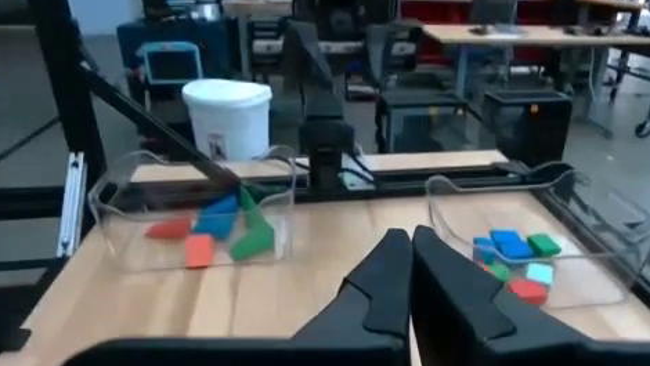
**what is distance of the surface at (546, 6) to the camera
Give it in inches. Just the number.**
143.6

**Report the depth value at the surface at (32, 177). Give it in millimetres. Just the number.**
2635

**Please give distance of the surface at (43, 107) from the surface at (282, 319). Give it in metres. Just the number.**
3.878

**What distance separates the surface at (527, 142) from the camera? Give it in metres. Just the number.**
2.454

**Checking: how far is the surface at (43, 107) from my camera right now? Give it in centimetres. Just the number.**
366.3

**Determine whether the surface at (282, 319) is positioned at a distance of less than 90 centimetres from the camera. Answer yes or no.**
Yes.

